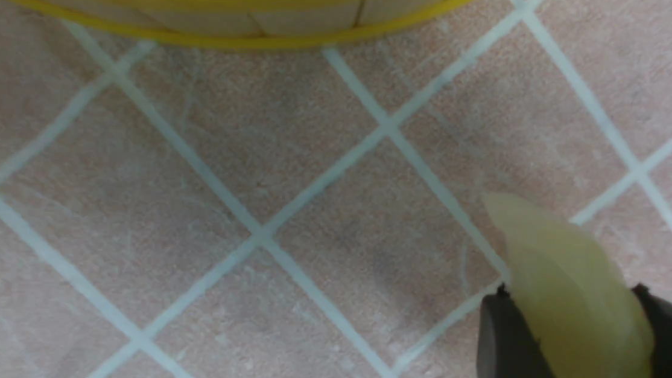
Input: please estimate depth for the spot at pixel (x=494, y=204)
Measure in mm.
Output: 136 millimetres
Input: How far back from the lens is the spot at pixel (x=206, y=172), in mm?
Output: 133 millimetres
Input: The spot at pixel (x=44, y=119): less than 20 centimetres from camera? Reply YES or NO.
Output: YES
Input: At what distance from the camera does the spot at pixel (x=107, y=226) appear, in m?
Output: 0.134 metres
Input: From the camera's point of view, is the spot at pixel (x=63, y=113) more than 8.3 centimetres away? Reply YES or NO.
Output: YES
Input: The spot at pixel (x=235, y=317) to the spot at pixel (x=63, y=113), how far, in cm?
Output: 6.3 centimetres
